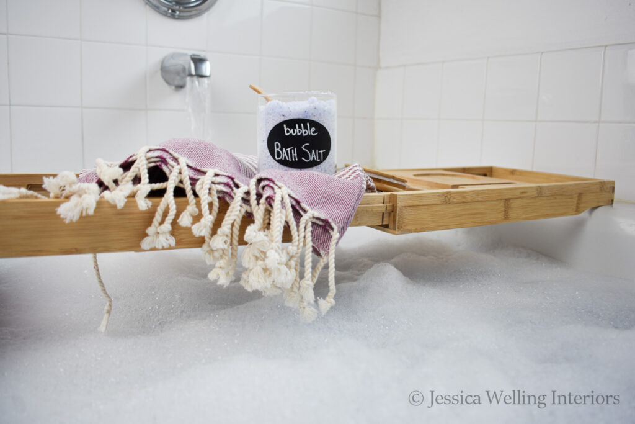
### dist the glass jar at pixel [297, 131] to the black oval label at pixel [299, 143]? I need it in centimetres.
1.4

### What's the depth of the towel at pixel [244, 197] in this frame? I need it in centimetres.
84.8

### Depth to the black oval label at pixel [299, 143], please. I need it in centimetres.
93.4

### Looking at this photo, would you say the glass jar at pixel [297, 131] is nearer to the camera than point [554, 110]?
Yep

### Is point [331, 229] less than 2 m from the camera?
Yep

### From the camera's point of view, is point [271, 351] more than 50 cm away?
Yep

